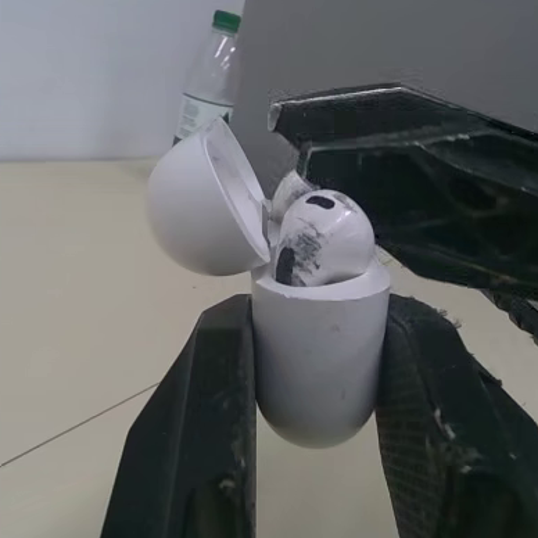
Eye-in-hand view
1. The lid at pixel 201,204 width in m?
0.018 m.
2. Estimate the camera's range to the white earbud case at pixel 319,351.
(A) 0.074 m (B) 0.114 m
A
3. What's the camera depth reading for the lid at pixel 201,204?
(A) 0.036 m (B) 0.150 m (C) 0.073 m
C
